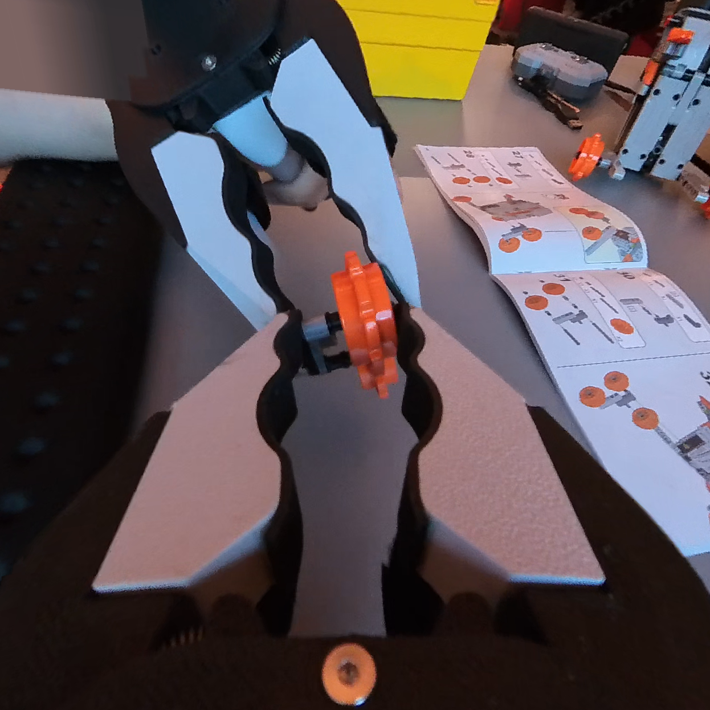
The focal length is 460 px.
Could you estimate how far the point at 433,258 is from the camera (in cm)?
31.4

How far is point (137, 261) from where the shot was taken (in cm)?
25.2

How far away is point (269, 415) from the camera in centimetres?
9.7

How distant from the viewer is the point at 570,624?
0.191 feet

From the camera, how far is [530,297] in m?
0.29

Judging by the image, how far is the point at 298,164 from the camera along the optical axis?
0.20 metres

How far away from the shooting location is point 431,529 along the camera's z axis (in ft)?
0.23

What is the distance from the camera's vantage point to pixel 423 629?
16.6cm

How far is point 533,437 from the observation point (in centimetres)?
8.7

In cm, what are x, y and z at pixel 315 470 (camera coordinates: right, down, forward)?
(-1.7, 5.1, 20.3)
